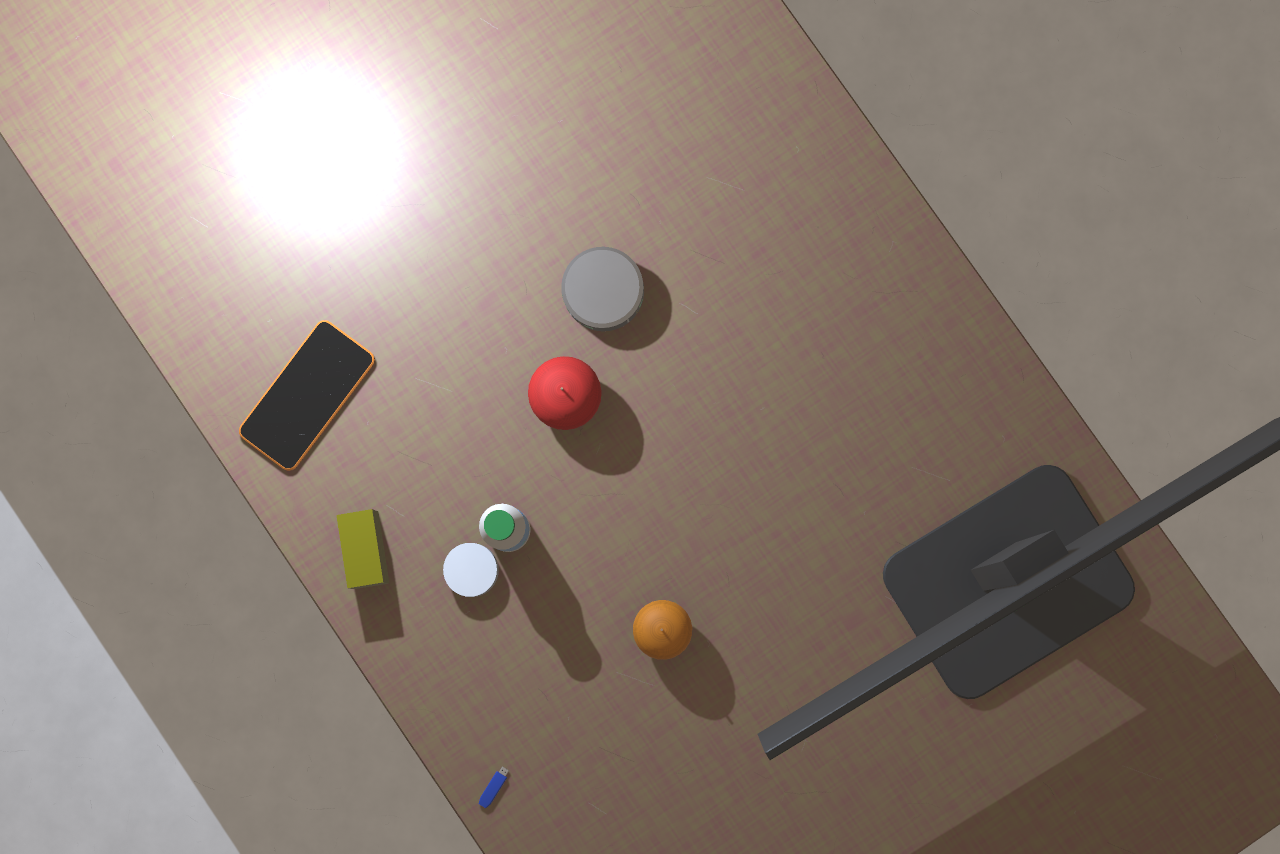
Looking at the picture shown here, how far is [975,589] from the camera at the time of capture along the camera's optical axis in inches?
92.60

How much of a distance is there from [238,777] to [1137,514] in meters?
1.433

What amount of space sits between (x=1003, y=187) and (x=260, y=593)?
1133mm

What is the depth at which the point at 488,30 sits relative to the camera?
2434 millimetres

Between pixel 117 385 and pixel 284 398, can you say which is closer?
pixel 284 398

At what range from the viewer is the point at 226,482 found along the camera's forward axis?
3.076 meters

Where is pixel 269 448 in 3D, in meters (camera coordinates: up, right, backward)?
(-0.022, -0.386, -2.392)

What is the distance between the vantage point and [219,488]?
10.090 feet

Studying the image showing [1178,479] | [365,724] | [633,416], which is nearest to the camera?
[1178,479]

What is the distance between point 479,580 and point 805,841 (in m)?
0.427

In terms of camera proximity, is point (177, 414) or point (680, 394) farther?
point (177, 414)

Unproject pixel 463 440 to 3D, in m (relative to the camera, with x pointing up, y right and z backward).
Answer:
(-0.014, -0.184, -2.395)

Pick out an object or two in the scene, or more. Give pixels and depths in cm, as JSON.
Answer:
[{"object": "plug", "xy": [493, 787], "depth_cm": 235.5}, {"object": "bottle", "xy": [504, 527], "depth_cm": 227.9}]

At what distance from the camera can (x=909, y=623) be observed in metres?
2.353

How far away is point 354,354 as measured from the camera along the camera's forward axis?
2.398 meters

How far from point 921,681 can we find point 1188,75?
112.6 cm

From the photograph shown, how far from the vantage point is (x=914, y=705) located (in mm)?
2353

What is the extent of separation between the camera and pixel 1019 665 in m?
2.343
